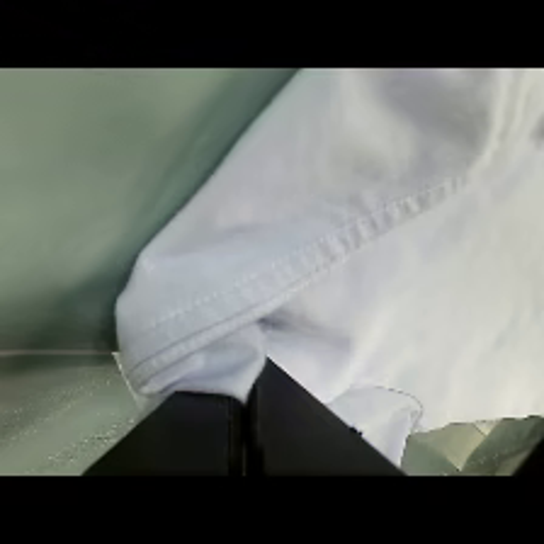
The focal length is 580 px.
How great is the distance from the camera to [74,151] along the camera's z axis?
11.3 centimetres

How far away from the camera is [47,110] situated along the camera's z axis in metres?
0.106

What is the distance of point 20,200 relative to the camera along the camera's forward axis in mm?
112

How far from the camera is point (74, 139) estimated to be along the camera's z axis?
112 mm

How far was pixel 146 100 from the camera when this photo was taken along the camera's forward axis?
0.383ft

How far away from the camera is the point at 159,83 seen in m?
0.117

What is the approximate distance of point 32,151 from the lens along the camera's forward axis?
109 millimetres

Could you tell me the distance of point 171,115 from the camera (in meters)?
0.122

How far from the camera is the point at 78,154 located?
114 mm
